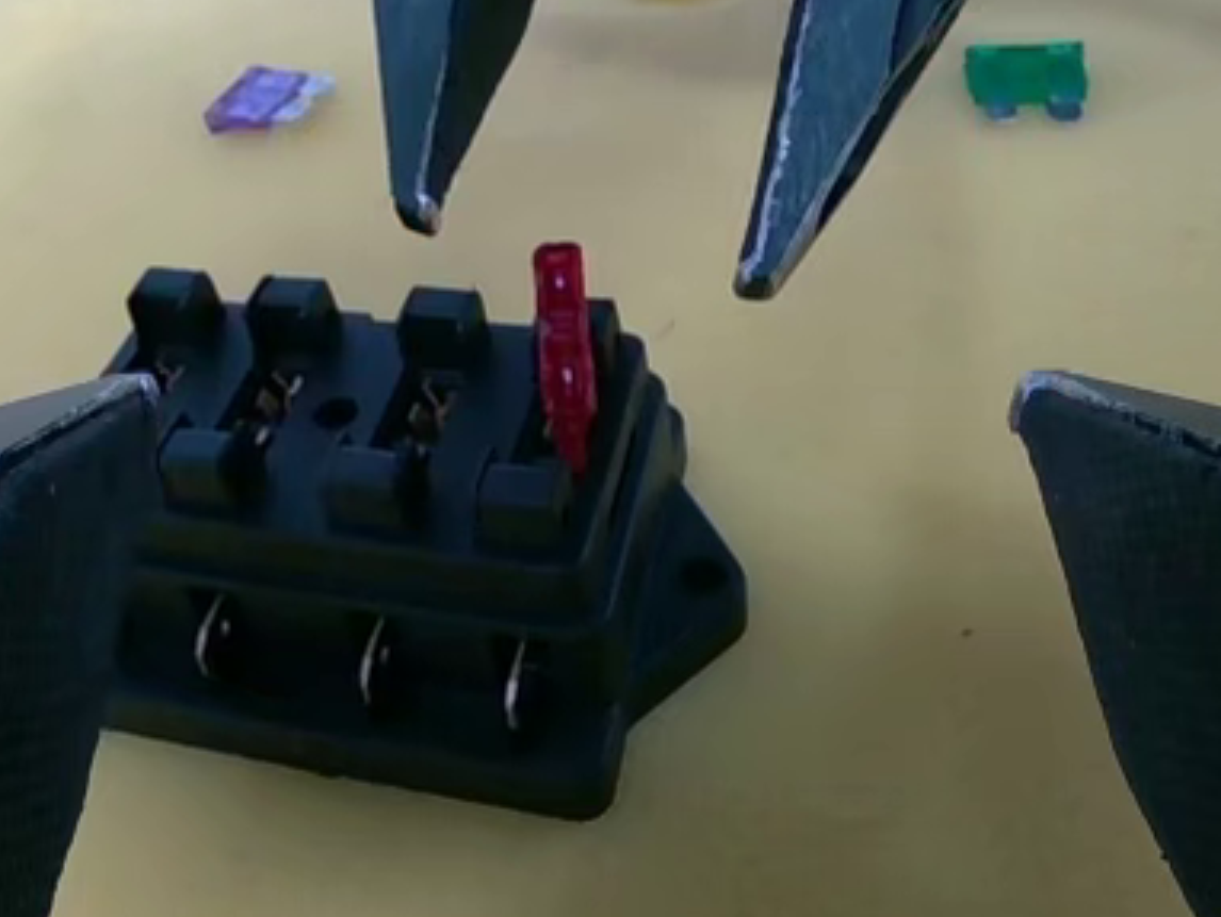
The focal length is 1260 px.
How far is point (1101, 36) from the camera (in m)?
0.221
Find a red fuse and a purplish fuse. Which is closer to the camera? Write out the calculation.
Red fuse: at (564, 353), depth ≈ 12.0 cm
Purplish fuse: at (266, 100), depth ≈ 24.0 cm
Compare the depths: 12.0 < 24.0
Closer: red fuse
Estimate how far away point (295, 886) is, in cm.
12.4
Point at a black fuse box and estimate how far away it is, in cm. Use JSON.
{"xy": [407, 512], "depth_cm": 12.5}
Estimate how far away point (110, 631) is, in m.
0.090
